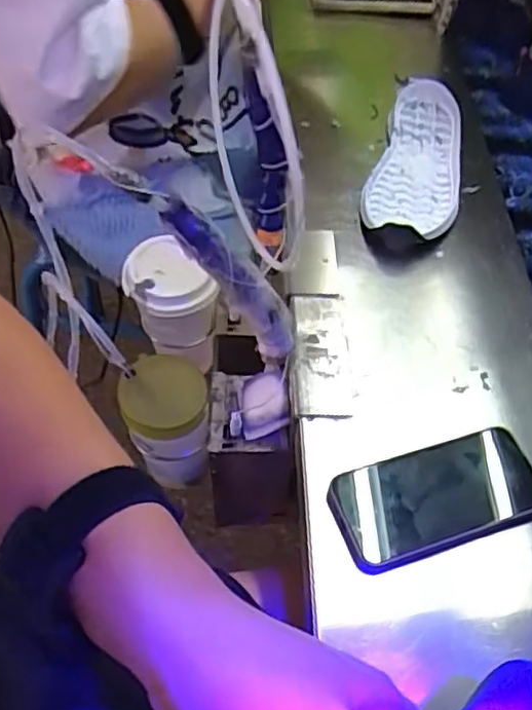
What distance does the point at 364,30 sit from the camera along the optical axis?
0.998 metres

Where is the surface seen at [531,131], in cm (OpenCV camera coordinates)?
(37.1, -30.4, 91.5)

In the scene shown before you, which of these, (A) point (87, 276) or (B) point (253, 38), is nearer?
(B) point (253, 38)

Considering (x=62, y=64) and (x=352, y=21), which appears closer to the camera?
(x=62, y=64)

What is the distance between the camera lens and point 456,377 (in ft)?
1.826

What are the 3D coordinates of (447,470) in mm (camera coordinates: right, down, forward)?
(141, 90, 478)

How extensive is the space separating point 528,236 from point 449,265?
0.157 m

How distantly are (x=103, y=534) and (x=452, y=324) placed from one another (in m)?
0.439

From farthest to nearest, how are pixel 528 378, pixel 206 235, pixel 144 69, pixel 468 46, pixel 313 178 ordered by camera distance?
1. pixel 468 46
2. pixel 313 178
3. pixel 144 69
4. pixel 528 378
5. pixel 206 235

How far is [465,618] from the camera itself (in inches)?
17.99

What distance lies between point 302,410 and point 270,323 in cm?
7.5

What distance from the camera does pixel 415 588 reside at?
47.2 centimetres

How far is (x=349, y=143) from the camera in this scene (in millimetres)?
947

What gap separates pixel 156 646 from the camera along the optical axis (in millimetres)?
219

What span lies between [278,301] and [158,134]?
1.155 feet

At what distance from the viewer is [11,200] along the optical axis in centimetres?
90.1

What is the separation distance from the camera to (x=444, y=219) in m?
0.689

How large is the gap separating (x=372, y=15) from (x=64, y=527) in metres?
0.946

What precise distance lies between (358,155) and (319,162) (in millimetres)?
47

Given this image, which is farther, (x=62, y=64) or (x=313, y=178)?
(x=313, y=178)

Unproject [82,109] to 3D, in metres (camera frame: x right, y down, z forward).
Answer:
(-0.151, -0.201, 0.611)

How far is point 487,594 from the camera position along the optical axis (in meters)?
0.457

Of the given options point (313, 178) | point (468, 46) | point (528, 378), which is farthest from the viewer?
point (468, 46)
